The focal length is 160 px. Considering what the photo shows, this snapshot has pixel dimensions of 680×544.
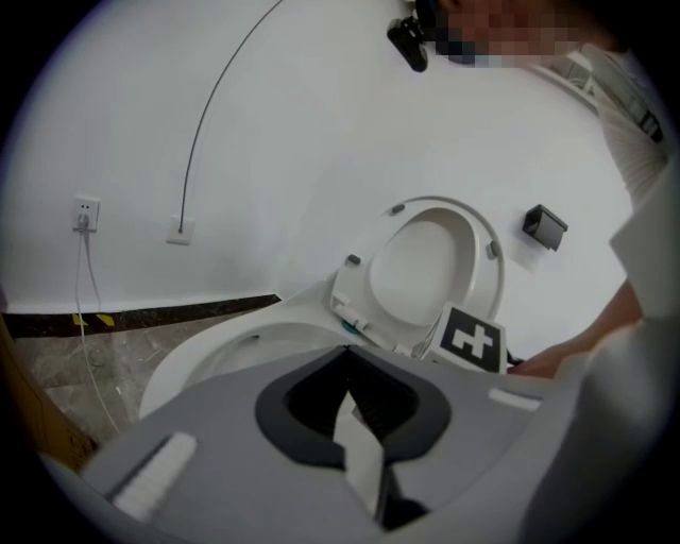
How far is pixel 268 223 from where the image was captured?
0.73m

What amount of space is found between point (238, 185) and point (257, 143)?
0.18 meters

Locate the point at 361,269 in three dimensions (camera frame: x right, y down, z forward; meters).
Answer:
(0.056, -0.002, 0.406)

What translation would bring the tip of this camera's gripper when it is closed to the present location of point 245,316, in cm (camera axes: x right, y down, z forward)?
(-17.2, 2.7, 14.2)

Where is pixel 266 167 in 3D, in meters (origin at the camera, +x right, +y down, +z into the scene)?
(-0.314, -0.440, 0.580)

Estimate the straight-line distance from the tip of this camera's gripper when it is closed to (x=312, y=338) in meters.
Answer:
0.27

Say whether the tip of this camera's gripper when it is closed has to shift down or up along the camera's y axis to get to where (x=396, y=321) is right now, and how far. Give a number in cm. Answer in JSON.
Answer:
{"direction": "down", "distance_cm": 6.2}

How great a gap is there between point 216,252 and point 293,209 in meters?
0.44

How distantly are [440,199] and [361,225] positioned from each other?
1.335ft

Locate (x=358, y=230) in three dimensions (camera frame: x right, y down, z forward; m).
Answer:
(0.089, -0.191, 0.746)

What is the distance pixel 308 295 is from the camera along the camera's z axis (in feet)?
1.30

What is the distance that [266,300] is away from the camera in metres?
0.93

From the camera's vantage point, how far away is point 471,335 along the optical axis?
0.343ft

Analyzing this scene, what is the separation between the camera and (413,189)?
2.098 ft

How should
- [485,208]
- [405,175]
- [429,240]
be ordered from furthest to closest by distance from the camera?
1. [405,175]
2. [485,208]
3. [429,240]

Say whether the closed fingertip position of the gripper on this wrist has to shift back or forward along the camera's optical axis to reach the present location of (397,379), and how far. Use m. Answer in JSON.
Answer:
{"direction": "back", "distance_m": 0.046}

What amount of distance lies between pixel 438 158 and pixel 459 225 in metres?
0.50

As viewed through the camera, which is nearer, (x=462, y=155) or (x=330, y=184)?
(x=462, y=155)

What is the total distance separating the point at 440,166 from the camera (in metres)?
0.58

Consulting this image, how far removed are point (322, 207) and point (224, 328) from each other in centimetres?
77.0

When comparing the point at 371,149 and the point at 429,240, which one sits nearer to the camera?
the point at 429,240

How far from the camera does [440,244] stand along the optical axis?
36.8cm

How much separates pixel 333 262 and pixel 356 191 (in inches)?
14.93

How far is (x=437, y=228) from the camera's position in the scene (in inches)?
14.85

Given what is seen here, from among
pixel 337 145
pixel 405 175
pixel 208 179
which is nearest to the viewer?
pixel 208 179

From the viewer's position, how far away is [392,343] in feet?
1.10

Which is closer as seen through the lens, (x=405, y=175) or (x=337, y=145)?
(x=405, y=175)
